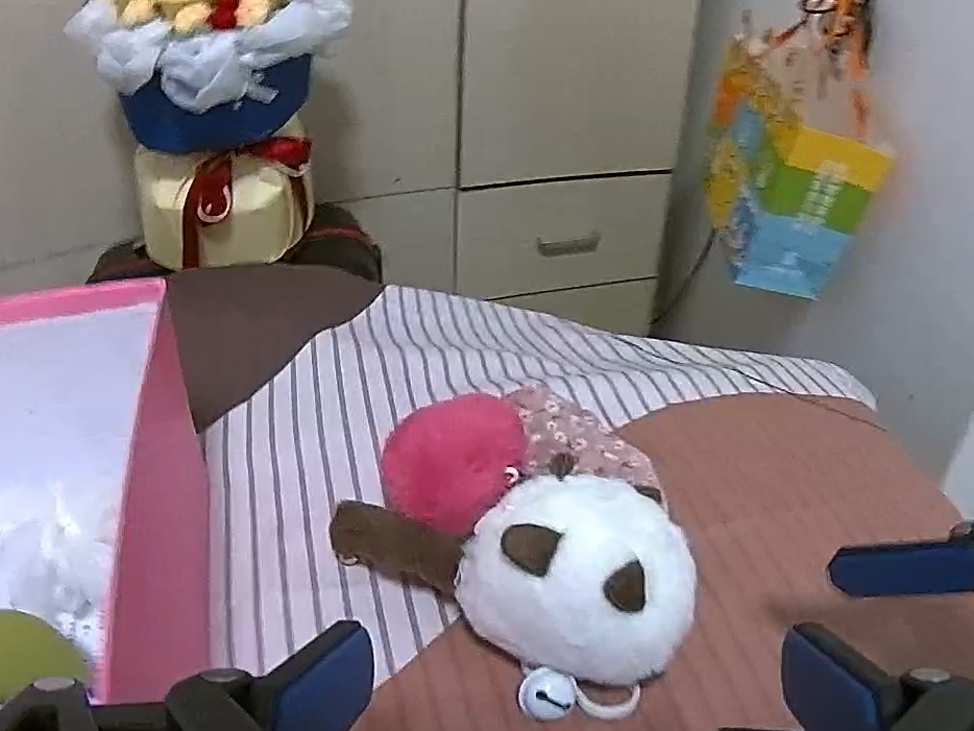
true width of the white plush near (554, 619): 83 mm.
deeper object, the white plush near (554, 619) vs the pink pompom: The pink pompom.
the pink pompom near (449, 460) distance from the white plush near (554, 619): 78 mm.
